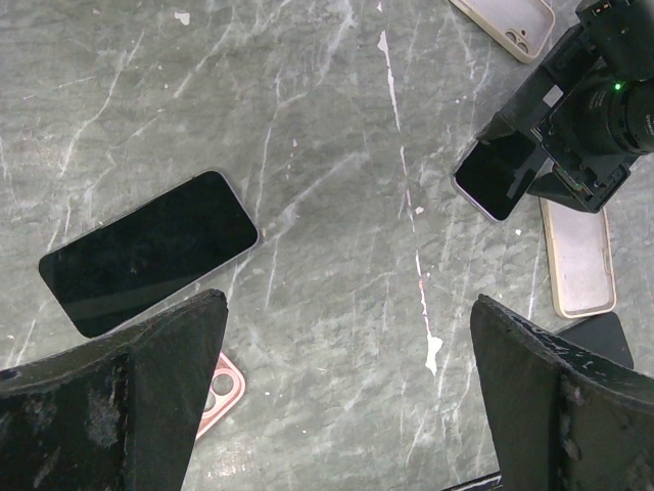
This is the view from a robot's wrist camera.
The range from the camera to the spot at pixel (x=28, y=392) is 2.7 in.
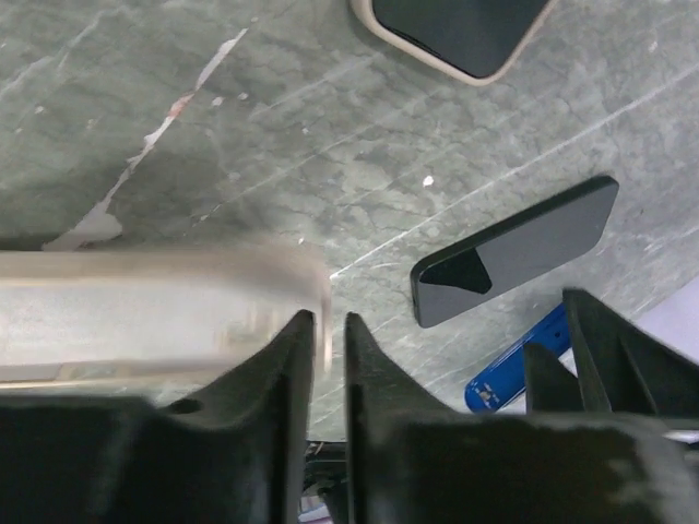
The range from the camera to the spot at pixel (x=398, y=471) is 1.6 in.
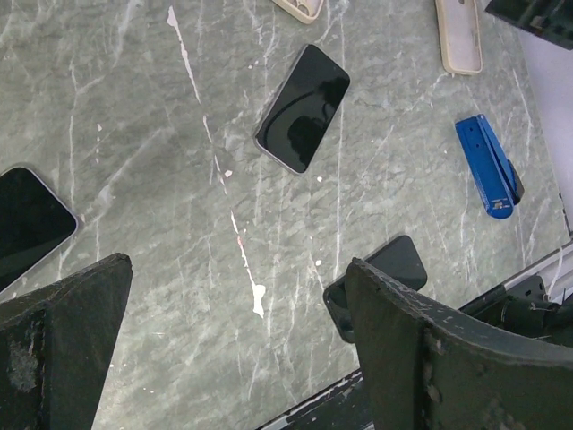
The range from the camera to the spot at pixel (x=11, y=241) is 11.3 in.
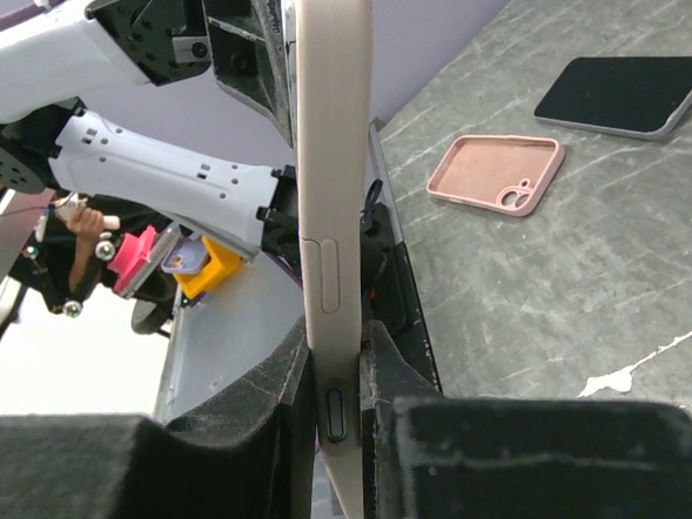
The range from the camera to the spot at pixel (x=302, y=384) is 3.8 in.
